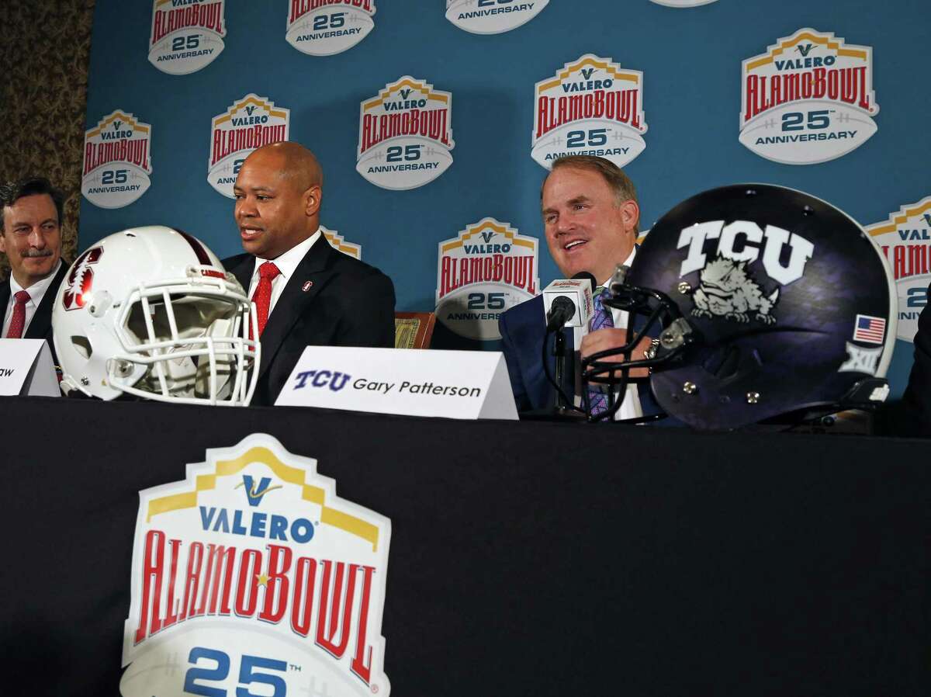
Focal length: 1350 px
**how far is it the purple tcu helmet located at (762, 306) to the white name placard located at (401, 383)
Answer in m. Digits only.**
0.39

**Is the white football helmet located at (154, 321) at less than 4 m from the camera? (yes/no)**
Yes.

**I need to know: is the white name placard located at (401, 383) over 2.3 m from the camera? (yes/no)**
No.

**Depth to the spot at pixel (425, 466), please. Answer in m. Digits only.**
1.31

